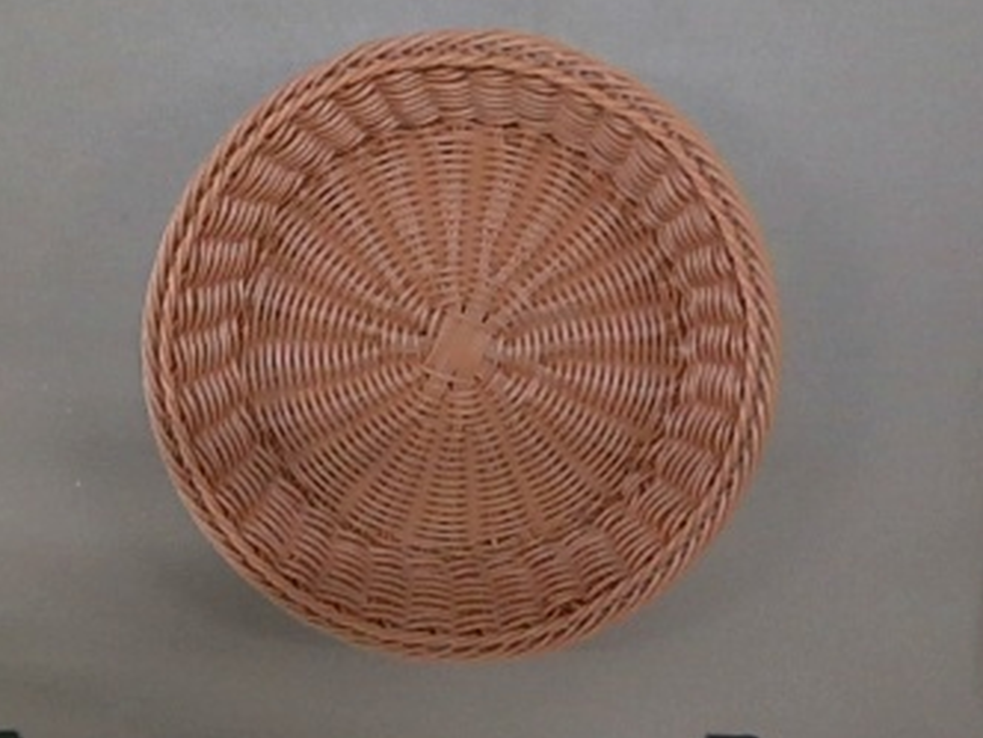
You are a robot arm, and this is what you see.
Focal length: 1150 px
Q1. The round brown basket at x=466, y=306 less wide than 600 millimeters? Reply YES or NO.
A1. YES

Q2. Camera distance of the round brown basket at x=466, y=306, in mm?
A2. 564

